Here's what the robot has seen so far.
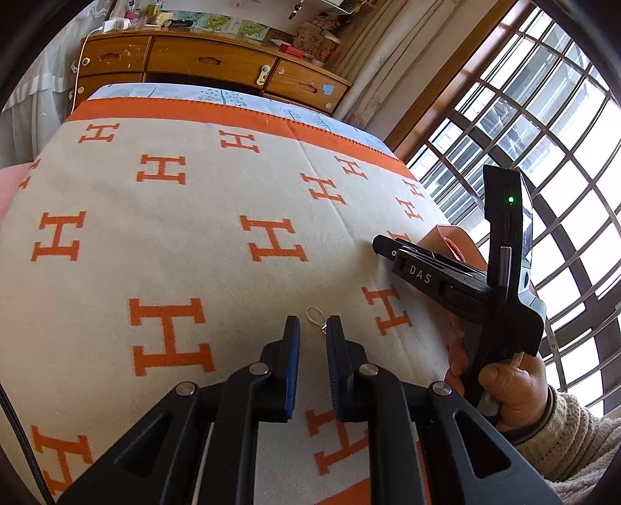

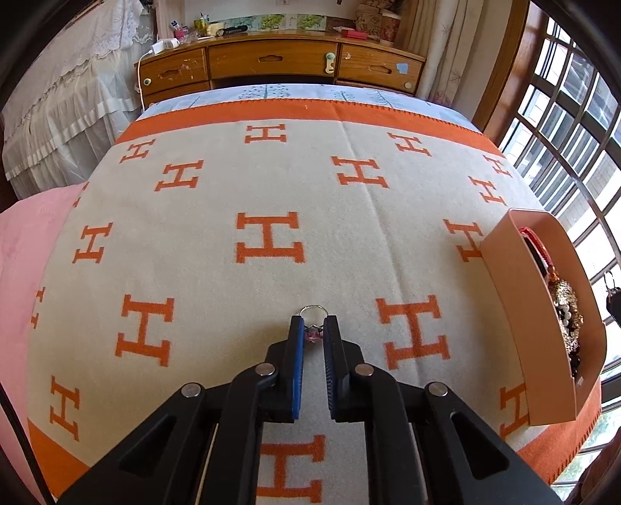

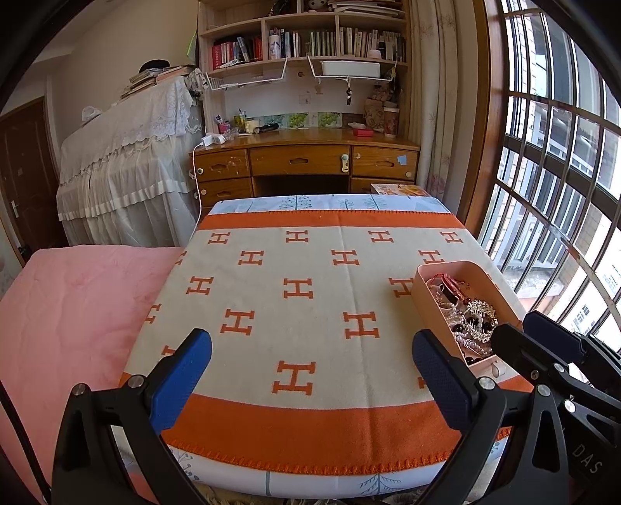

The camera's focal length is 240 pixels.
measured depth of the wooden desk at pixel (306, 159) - 106.9 cm
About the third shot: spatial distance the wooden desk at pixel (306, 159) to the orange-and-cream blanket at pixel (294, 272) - 84.0 cm
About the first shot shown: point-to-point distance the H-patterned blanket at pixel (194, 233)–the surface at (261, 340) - 8.7 cm
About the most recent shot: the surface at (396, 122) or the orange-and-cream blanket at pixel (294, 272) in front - the orange-and-cream blanket at pixel (294, 272)
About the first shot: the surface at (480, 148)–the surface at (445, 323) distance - 78.6 cm
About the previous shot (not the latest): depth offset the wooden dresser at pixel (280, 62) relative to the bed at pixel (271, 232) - 48.5 cm
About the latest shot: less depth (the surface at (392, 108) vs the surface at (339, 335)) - the surface at (339, 335)
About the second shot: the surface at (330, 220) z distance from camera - 17.5 cm
